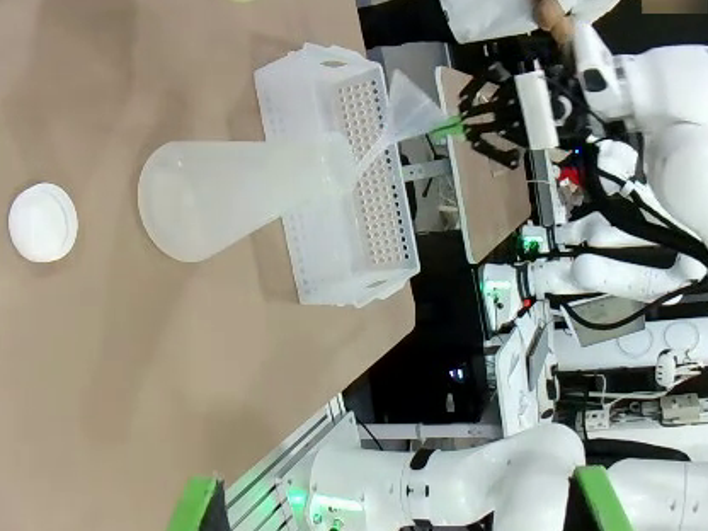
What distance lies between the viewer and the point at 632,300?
6.171 ft

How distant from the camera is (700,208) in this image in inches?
20.57

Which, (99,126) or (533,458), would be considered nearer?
(99,126)

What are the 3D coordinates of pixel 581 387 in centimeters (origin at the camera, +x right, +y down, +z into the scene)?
(165.1, 87.3, 421.7)

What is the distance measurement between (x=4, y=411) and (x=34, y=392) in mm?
29

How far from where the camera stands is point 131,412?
1.460 feet

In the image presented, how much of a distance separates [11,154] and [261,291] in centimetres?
30.7

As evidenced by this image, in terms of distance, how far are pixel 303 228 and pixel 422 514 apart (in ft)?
1.443

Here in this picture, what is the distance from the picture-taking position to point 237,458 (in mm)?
548

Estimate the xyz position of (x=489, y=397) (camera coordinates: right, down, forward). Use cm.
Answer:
(61.8, 60.2, 273.4)

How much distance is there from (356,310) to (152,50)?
43.3 cm

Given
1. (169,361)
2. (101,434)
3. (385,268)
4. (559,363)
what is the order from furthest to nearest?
(559,363)
(385,268)
(169,361)
(101,434)

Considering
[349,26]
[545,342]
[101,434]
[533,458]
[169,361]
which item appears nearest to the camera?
[101,434]

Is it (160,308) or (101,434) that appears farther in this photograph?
(160,308)

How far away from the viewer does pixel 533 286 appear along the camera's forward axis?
6.151 ft

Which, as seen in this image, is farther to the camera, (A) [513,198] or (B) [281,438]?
(A) [513,198]

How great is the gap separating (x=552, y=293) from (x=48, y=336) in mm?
1697

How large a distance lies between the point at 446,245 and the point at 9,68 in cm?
173.9

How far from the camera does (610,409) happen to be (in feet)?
14.815

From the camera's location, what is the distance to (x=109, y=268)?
446 mm

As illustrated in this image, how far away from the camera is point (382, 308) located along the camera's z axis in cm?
88.4

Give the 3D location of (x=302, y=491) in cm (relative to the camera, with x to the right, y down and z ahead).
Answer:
(-7.8, 32.3, 84.8)

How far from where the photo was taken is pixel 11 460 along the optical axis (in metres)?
0.339
